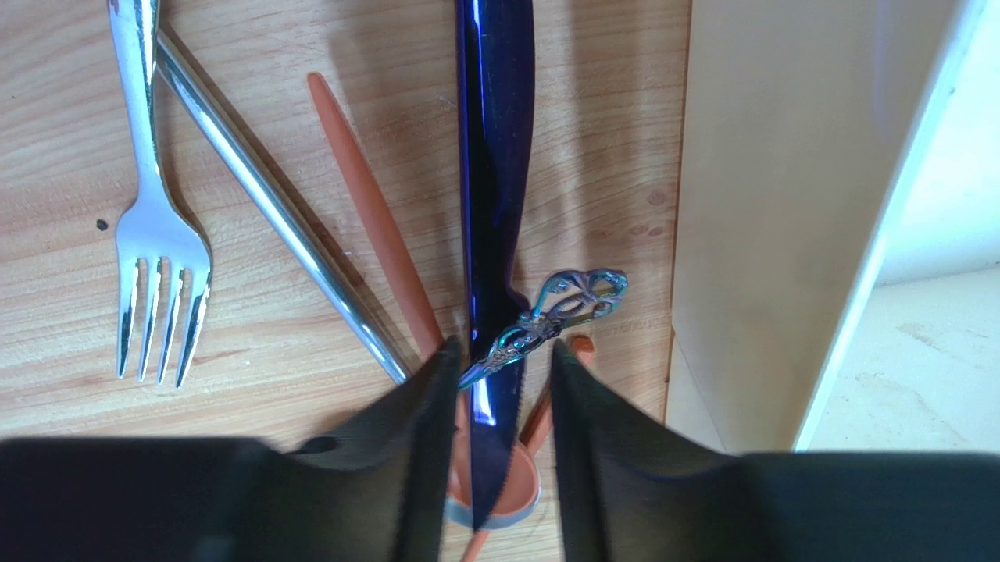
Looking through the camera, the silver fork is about 135 mm away.
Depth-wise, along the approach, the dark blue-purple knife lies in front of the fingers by 24 mm.
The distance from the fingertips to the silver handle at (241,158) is 85 mm.
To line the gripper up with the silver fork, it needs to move 93 mm to the left.
